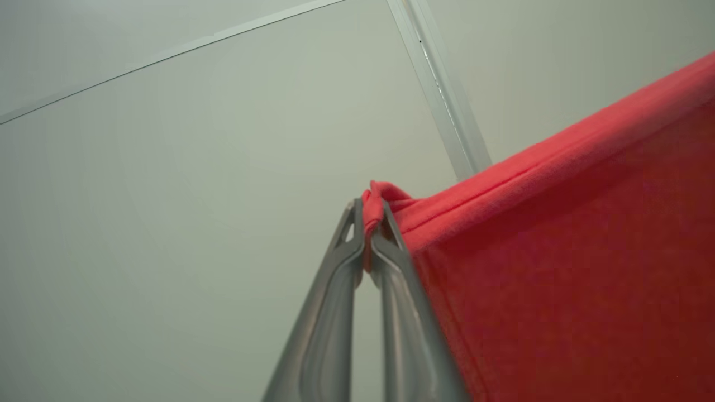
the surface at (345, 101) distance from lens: 0.498 metres.
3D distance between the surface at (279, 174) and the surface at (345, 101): 0.179 metres.
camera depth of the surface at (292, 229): 0.467 metres.
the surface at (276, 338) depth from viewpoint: 0.447 metres.
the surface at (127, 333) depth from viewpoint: 0.439 metres.
